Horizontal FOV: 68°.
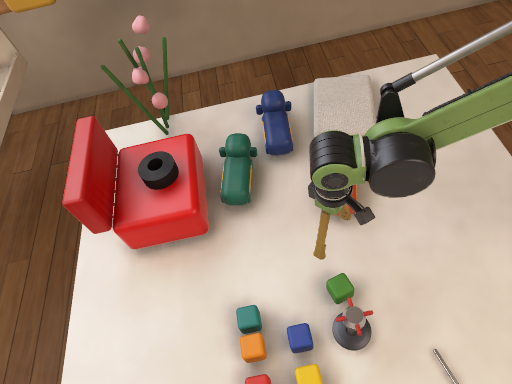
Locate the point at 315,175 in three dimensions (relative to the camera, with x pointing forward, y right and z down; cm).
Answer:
(59.5, 9.4, -2.6)

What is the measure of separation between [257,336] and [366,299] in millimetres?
254

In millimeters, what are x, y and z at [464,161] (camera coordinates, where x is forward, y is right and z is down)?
(993, 549, -80)

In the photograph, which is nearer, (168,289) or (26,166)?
(168,289)

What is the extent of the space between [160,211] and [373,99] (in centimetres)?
73.2

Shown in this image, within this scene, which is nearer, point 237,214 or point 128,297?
point 128,297

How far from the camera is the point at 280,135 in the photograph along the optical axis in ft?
3.482

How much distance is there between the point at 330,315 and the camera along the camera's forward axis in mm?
825

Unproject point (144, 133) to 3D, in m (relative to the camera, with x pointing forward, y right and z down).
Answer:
(1.248, -0.369, -0.194)

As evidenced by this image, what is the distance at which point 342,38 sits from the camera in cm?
252.9

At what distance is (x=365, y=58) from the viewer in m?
2.378

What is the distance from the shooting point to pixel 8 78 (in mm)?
1453

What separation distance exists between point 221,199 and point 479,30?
225.9cm

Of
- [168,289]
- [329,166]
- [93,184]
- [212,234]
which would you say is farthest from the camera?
[212,234]

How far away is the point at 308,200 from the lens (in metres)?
1.000

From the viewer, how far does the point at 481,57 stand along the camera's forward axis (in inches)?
87.42

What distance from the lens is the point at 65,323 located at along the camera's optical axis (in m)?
1.687

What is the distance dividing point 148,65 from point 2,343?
1.760m

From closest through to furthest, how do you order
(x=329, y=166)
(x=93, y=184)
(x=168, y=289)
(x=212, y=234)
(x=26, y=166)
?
(x=329, y=166)
(x=93, y=184)
(x=168, y=289)
(x=212, y=234)
(x=26, y=166)

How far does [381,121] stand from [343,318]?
1.215 feet

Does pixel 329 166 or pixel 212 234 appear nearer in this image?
pixel 329 166

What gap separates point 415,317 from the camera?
0.795 m

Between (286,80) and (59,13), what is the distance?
1362 millimetres
